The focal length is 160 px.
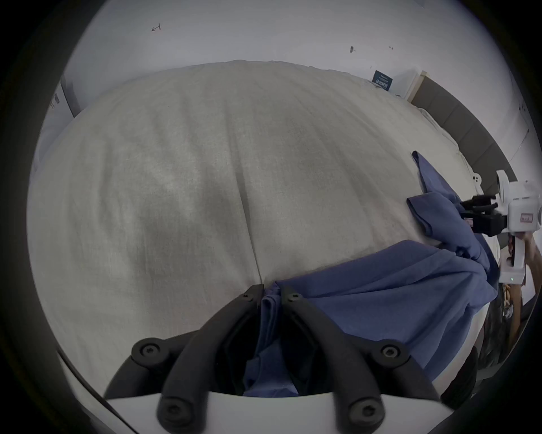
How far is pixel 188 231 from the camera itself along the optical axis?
0.102 m

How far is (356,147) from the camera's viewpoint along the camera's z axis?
6.94 inches

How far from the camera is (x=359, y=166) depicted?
158mm

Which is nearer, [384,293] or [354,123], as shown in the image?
[384,293]

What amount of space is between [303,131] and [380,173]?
0.107 metres

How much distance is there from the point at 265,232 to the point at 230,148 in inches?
3.58

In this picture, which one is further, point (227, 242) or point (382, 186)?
point (382, 186)

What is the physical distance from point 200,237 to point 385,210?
0.169 m

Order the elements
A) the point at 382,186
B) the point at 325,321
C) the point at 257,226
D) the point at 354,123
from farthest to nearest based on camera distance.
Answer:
the point at 354,123 > the point at 382,186 > the point at 257,226 > the point at 325,321

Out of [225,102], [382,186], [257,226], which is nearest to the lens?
[257,226]

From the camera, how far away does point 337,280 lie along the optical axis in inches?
4.07

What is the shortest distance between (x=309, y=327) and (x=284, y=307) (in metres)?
0.019

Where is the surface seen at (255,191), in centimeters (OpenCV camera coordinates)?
(-1.2, -2.0, 12.3)

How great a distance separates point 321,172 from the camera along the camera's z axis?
143mm

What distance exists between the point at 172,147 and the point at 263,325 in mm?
178

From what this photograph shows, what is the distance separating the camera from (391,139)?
0.220 metres

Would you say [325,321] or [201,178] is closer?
[325,321]

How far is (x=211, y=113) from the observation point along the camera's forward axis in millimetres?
172

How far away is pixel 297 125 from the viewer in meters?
0.177

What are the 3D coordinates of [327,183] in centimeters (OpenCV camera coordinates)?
(5.1, -3.1, 13.8)

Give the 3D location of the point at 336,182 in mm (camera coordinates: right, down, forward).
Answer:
(61, -33, 140)

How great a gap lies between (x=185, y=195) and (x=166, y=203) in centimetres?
1.7

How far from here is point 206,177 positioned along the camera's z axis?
12.3cm
